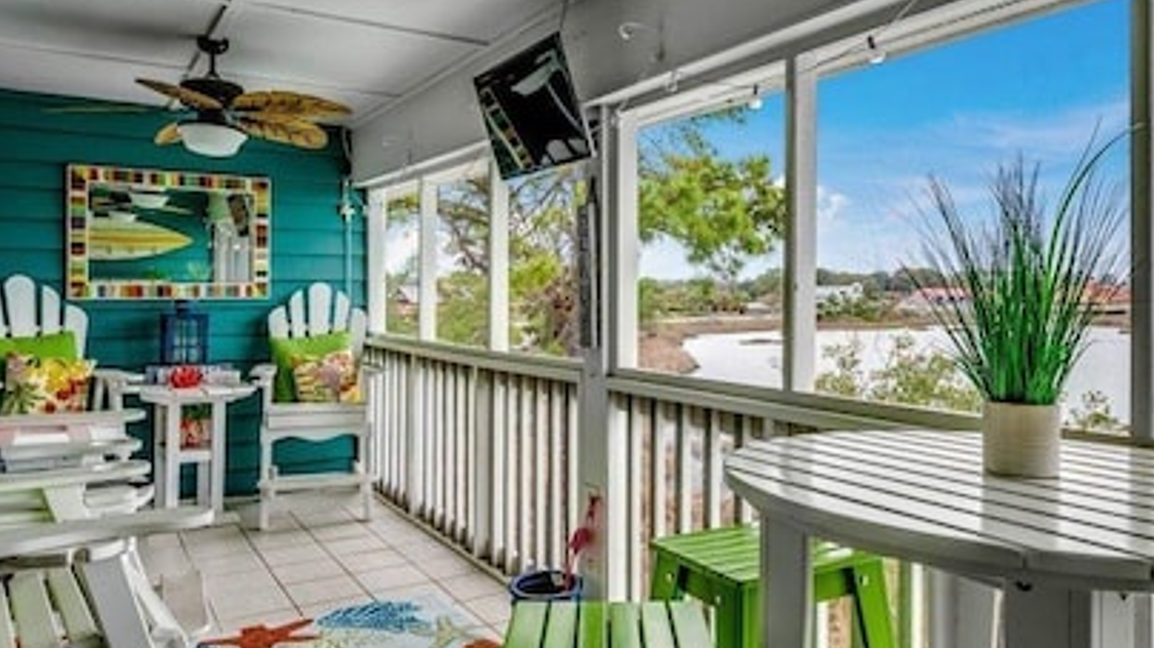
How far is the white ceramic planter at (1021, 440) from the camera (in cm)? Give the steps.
Endpoints: (1023, 403), (1023, 479)
Actual size ≈ 11.9 cm
Size in pixels = 479 − 403 = 76 px
Focal length ≈ 840 px
Distance = focal length × actual size / size in pixels = 840 × 11.9 / 76 = 131.5 cm
